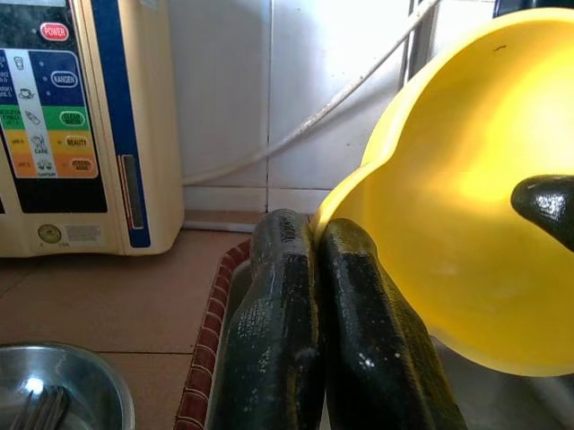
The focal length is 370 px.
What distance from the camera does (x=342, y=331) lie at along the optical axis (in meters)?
0.061

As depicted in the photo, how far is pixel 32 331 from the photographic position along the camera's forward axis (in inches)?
10.49

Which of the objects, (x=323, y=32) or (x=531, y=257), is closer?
(x=531, y=257)

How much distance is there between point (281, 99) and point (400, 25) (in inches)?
6.61

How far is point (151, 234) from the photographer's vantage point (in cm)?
33.0

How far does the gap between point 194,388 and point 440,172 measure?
0.199 m

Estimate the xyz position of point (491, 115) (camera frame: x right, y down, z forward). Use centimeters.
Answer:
(8.4, -4.1, 14.7)

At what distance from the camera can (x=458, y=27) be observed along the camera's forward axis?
431 millimetres

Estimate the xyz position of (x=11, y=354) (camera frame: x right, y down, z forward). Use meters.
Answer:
(-0.151, 0.077, 0.195)

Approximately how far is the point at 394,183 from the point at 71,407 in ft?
0.660

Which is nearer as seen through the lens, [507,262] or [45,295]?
[507,262]

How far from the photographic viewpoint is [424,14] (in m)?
0.362

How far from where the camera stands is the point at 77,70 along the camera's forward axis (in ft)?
0.888

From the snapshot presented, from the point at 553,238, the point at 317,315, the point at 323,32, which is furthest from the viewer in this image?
the point at 323,32

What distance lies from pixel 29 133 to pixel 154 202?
0.108 meters

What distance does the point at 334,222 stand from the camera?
95 millimetres

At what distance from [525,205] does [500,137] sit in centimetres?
3.0

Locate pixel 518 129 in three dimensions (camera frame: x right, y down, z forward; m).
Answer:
(0.097, -0.035, 0.149)

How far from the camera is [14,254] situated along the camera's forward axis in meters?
0.321

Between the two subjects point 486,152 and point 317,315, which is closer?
point 317,315

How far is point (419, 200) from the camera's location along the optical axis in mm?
154

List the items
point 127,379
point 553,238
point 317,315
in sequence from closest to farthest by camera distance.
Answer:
1. point 317,315
2. point 553,238
3. point 127,379

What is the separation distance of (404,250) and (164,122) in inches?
10.53
